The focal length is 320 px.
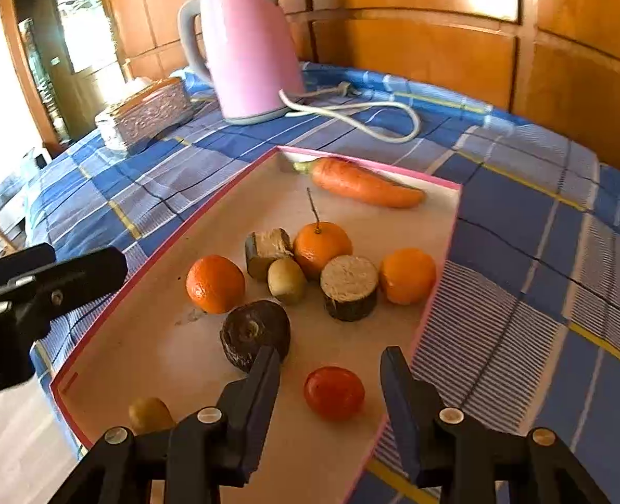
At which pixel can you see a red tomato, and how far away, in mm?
(334,393), 148 mm

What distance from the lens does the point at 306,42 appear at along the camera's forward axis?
0.54 m

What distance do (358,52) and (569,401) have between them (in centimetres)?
57.5

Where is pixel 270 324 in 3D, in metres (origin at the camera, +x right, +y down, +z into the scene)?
(-0.022, 0.041, 0.178)

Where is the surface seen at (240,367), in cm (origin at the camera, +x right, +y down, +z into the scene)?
(-4.0, 6.5, 16.9)

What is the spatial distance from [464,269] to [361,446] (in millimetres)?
148

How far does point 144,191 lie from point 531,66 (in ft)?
1.81

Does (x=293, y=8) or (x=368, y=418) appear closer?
(x=368, y=418)

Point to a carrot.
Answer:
(363,185)

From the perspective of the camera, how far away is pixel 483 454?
56 millimetres

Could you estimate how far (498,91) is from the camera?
37.0 cm

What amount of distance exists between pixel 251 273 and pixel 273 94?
34.5 cm

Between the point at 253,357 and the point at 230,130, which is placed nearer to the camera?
the point at 253,357

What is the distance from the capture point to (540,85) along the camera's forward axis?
31.7cm

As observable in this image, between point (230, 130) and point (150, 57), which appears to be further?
point (150, 57)

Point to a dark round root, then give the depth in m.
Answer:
(256, 334), 0.173 m

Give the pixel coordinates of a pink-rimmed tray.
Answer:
[441, 271]

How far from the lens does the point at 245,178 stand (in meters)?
0.29

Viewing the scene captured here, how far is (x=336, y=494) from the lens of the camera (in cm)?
12.5

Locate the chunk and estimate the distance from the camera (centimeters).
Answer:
[350, 287], 18.7 centimeters

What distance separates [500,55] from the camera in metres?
0.33

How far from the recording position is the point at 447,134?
1.181 feet
